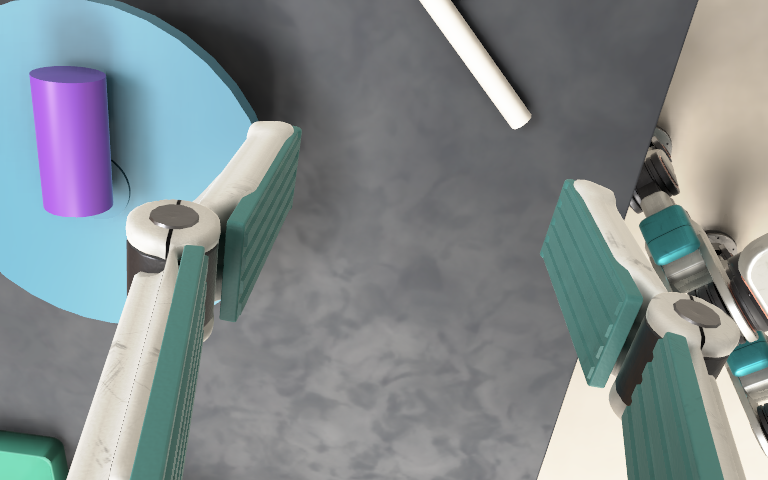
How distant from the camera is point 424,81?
16.19 inches

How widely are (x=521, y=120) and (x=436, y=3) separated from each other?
0.086m

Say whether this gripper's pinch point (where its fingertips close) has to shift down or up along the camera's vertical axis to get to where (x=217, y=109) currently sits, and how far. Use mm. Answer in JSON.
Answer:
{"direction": "up", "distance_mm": 67}

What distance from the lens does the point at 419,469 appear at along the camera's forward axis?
0.577m

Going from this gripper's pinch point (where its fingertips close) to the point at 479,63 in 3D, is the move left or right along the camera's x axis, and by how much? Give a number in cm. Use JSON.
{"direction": "right", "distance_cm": 4.5}

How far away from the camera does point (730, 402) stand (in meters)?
1.462

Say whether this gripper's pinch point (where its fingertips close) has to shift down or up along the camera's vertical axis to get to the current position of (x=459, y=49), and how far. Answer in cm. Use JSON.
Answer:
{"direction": "up", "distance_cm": 10.5}

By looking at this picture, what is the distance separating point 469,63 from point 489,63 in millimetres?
12

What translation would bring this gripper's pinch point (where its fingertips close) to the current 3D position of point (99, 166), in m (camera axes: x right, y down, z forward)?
(-0.163, -0.034, 0.188)

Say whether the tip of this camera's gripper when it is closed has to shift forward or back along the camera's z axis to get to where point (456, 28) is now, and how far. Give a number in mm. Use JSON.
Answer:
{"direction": "forward", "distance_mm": 209}

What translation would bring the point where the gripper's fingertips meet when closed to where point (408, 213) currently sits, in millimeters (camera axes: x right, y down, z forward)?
(6, -13, 285)

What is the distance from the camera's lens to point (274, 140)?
166 millimetres

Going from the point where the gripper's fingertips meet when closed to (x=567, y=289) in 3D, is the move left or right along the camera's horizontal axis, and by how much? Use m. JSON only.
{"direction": "right", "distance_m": 0.035}

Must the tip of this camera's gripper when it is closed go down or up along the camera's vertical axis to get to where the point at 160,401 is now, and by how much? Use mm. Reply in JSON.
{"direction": "down", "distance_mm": 26}

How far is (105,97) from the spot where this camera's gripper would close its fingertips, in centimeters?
24.9

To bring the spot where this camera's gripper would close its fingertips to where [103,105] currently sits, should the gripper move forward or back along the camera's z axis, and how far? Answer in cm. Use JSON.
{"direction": "forward", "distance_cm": 17.9}

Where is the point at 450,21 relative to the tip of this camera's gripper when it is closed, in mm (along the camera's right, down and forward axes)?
(27, -118, 207)

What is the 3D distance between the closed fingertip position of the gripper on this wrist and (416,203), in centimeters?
28.1

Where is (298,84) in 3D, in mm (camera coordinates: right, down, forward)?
(-53, -97, 419)
